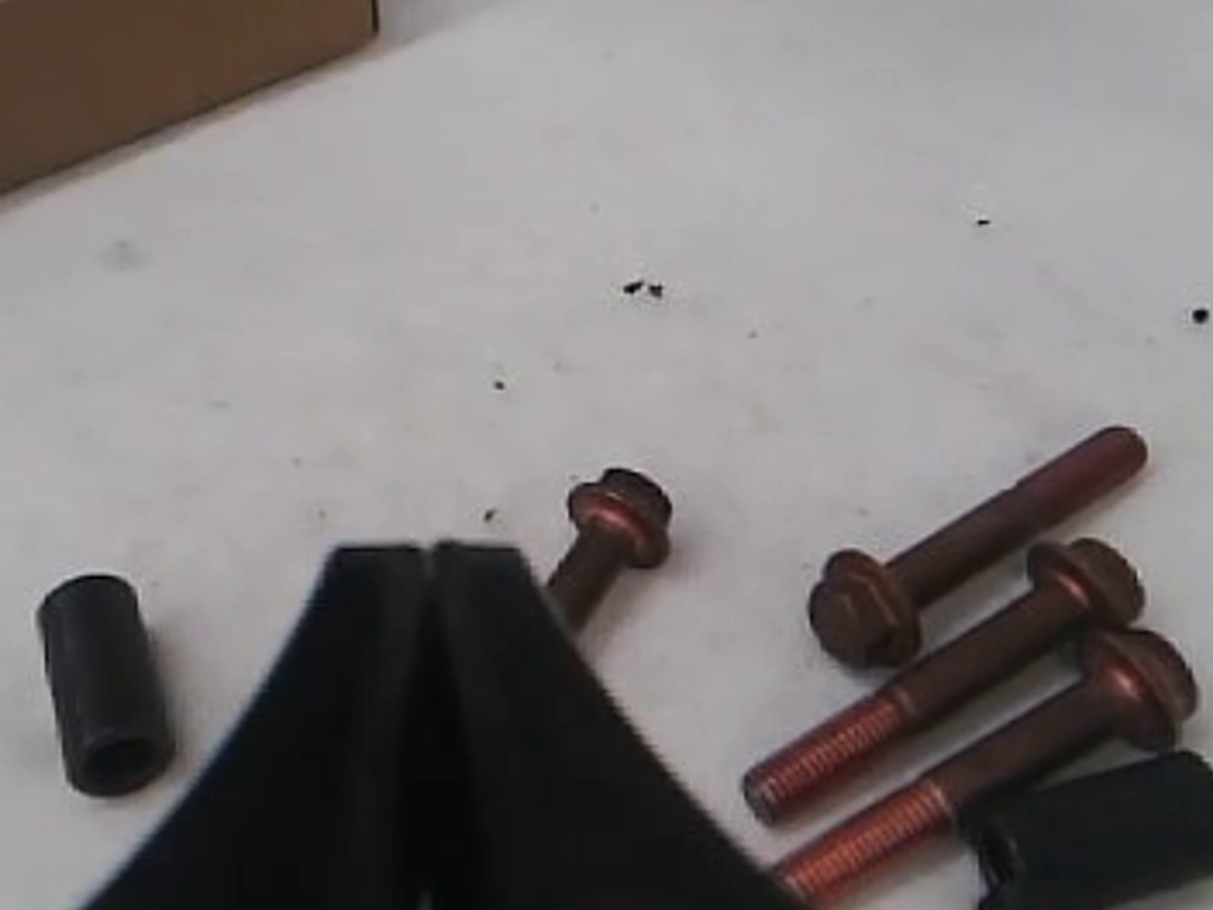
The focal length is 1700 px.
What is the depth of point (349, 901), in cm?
7.4
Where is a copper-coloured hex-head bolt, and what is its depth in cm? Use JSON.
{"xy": [1135, 694], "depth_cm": 26.2}
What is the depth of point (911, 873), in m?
0.255
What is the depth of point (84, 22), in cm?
38.2
